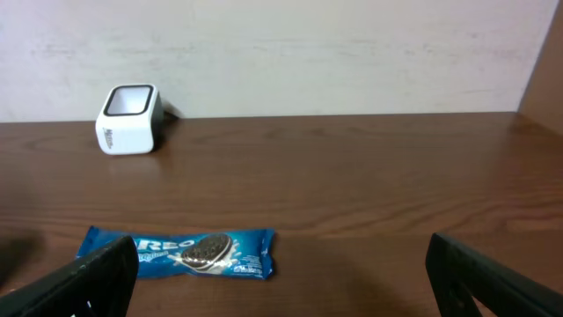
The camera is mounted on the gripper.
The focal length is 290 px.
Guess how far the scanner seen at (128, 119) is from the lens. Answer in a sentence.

The camera is 0.466 m from the scanner seen at (128, 119).

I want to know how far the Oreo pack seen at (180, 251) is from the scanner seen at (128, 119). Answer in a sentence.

I'd say 0.284 m.

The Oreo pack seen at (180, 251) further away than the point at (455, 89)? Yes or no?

no

